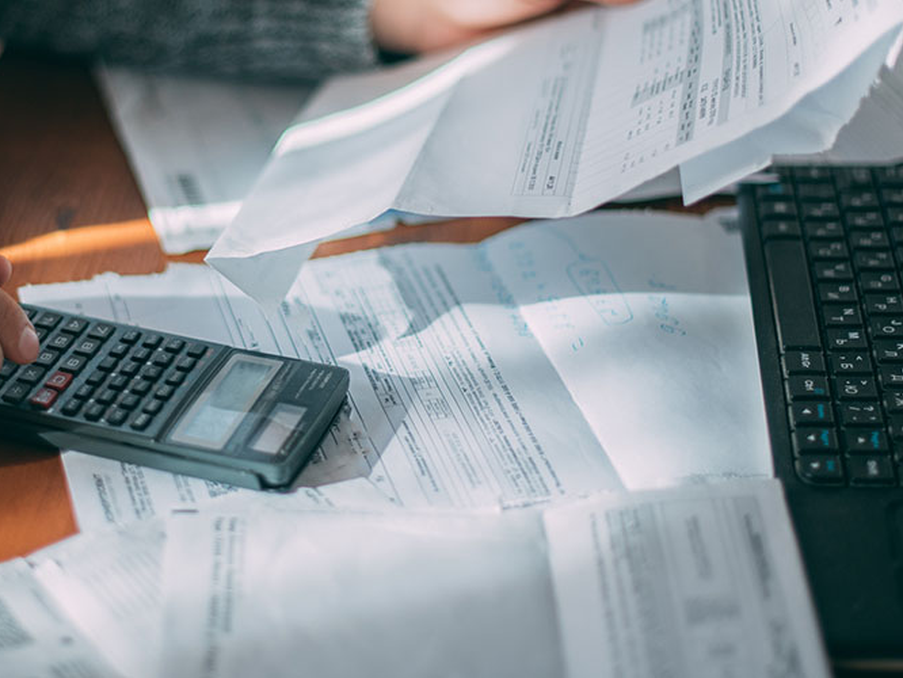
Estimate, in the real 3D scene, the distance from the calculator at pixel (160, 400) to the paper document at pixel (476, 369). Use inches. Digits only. 4.6
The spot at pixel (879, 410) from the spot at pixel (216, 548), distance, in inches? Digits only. 9.0
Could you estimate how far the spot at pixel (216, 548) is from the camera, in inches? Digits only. 18.0
